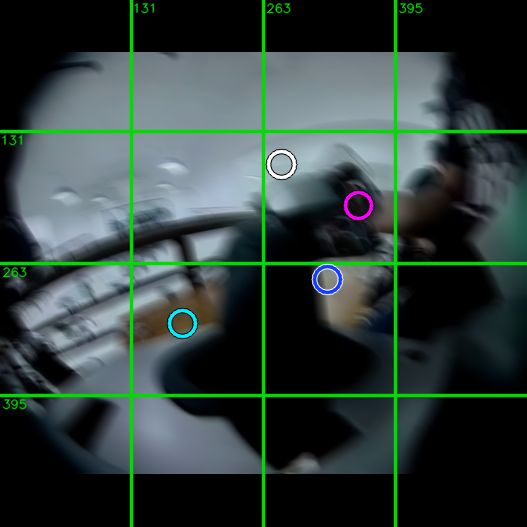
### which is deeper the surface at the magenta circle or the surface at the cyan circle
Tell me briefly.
The surface at the cyan circle sits farther back.

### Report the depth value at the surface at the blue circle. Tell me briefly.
The depth is 60.7 cm.

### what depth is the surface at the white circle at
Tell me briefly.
Around 349.6 cm.

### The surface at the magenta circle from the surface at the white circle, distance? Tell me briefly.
Somewhere around 468.5 cm.

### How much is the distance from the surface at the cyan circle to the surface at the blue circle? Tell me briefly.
My estimate is 66.0 cm.

